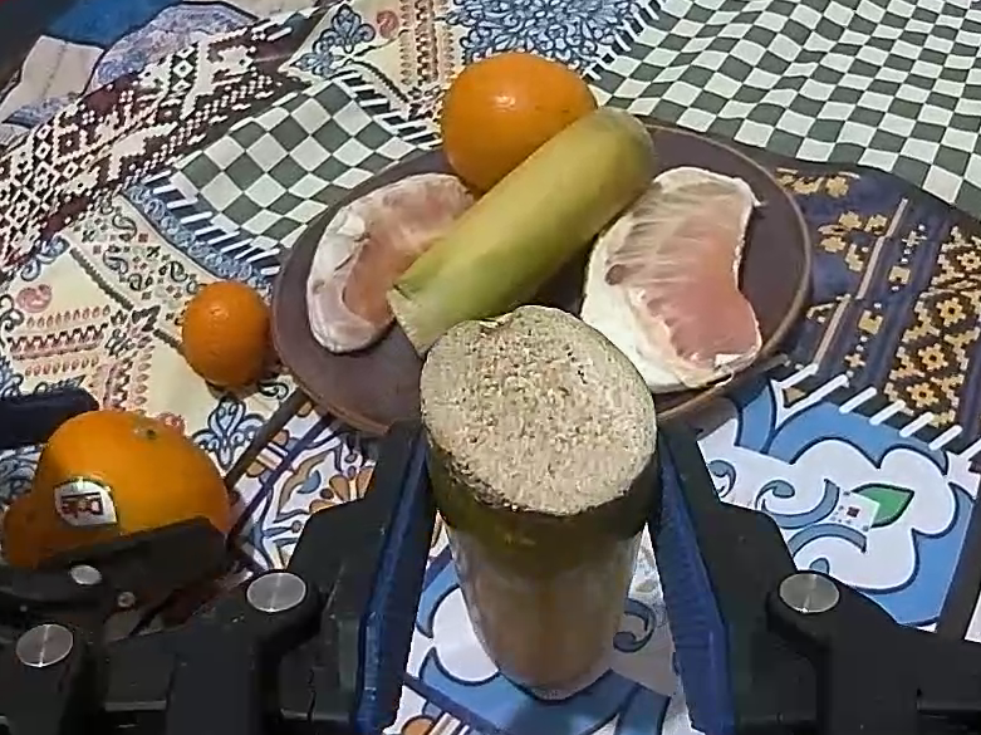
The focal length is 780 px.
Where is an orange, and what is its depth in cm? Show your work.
Location: (509, 103)
Endpoints: (445, 153), (562, 65)
Size in the image = √((562 - 445)² + (153 - 65)²) = 146 px
Real size ≈ 6.0 cm
Distance from the camera = focal length × real size / size in the image = 780 × 6.0 / 146 = 32.1 cm
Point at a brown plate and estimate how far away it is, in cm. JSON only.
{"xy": [369, 387], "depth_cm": 24.4}
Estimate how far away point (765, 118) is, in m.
0.339
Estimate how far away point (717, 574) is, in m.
0.081
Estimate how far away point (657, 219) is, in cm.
27.0
